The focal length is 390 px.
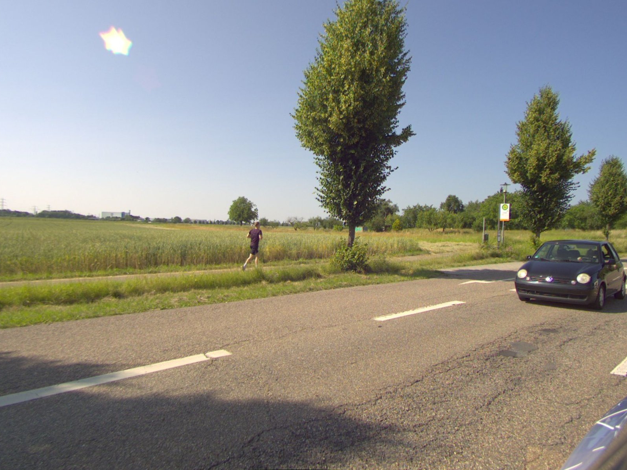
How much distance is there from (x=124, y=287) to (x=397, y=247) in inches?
767

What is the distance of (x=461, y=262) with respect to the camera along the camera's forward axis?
68.1 ft

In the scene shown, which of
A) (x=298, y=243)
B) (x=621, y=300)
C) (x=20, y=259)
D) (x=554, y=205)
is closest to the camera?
(x=621, y=300)

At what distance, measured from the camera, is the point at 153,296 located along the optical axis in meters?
8.84

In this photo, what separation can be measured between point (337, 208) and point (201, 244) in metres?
6.46

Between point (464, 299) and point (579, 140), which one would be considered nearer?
point (464, 299)

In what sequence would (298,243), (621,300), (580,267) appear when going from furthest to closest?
(298,243) > (621,300) > (580,267)

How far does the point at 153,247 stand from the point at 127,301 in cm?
745

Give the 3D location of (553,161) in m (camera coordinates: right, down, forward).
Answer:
(15.57, -4.58, 25.99)

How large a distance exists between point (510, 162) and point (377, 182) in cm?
1772

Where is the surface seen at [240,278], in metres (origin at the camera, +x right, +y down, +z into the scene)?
(-2.22, 1.27, 11.73)

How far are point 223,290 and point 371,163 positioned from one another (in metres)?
6.83

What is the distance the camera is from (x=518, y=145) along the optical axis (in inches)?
1113

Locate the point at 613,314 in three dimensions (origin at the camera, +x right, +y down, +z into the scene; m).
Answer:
(5.75, 1.47, 7.75)

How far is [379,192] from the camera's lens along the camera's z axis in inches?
602

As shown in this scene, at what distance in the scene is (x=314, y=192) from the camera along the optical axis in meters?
15.3

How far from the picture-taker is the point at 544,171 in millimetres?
26894

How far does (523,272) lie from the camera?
9.12 meters

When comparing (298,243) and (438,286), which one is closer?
(438,286)

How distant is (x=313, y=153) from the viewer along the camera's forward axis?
15925 millimetres

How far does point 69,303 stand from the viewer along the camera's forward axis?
28.1 ft

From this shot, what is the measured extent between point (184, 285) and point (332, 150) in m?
6.90

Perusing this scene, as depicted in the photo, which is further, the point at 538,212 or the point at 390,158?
the point at 538,212
